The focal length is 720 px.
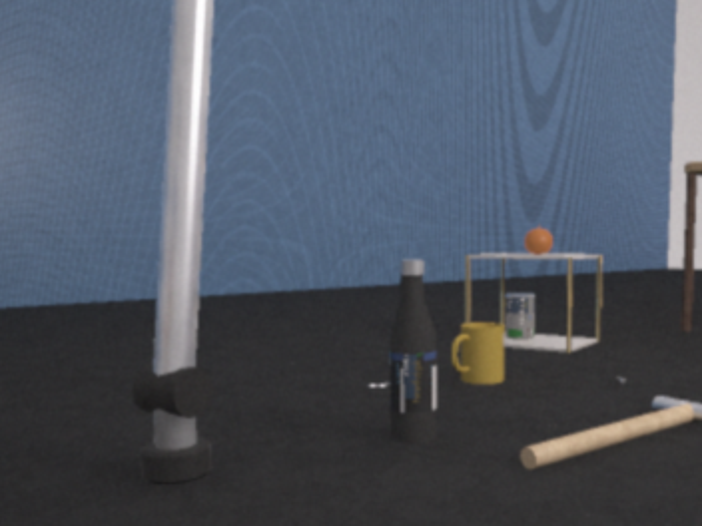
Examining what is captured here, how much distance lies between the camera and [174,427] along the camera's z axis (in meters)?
0.797

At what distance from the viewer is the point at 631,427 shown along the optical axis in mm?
857

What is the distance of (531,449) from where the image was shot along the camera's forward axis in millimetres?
770

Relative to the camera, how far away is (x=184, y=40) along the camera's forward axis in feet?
2.701

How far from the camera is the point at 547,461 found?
0.775 meters

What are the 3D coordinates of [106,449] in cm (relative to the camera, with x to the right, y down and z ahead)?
(-29.8, 23.5, 93.4)

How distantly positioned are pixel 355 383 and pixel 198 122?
0.617m

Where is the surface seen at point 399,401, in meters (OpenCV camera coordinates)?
(0.063, 0.177, 0.902)

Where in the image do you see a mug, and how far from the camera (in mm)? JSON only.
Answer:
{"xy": [481, 353], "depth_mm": 1249}

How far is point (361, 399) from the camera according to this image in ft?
3.805

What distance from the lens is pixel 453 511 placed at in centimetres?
66.5

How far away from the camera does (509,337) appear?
174.9 centimetres

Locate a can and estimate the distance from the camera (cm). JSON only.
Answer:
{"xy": [519, 315], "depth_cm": 173.0}

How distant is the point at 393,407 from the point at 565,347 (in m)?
0.809

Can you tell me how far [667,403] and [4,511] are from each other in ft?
2.680

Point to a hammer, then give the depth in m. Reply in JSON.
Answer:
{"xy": [627, 431], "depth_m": 0.851}
